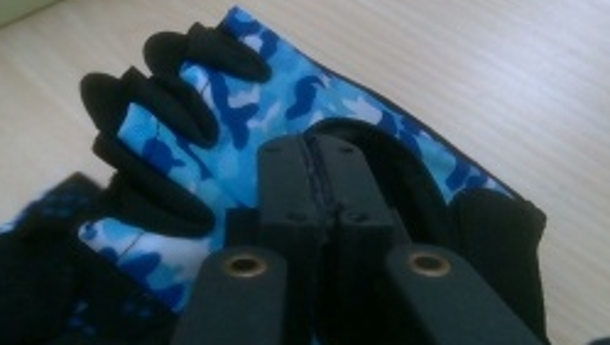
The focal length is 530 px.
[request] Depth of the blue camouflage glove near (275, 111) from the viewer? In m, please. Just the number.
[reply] 0.146
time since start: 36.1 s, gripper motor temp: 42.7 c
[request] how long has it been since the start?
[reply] it's been 36.1 s since the start.
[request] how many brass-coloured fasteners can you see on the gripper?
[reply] there are two of them.
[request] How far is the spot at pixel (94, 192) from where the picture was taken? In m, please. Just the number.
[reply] 0.200
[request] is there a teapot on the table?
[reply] no, there's no teapot in view.
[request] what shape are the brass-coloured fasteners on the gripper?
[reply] round, like little rings
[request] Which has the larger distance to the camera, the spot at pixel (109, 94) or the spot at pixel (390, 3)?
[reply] spot at pixel (390, 3)
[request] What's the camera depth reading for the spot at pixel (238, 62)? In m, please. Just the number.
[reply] 0.149
